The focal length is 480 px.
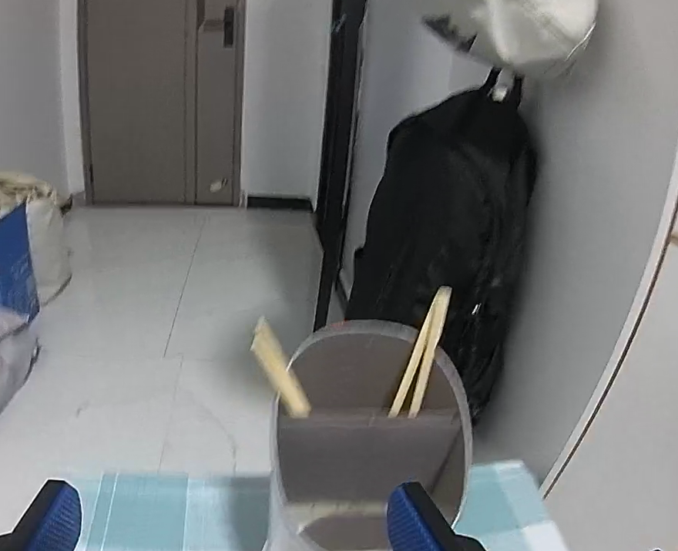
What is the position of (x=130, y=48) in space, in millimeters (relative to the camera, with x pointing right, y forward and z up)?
(-971, 2083, 1222)

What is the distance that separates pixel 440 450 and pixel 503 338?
1.069ft

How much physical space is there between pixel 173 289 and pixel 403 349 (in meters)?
1.434

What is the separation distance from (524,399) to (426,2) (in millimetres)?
437

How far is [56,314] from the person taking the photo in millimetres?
1313

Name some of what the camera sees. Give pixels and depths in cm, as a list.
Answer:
- holder [348,460]: 25.2 cm

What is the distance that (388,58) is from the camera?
45.00 inches

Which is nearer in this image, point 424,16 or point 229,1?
point 424,16

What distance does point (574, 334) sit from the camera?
446mm

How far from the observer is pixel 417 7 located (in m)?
0.446

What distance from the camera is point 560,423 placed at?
17.44 inches

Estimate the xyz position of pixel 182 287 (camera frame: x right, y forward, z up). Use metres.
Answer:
(-0.543, 1.598, -0.033)

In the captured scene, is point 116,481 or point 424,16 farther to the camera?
point 424,16

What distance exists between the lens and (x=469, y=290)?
48.8cm

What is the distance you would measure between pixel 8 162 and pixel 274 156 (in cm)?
133.7

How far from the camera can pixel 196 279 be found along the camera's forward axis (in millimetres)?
1670

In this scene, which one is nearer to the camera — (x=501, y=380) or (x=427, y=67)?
(x=501, y=380)

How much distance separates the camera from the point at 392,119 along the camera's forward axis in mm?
1127
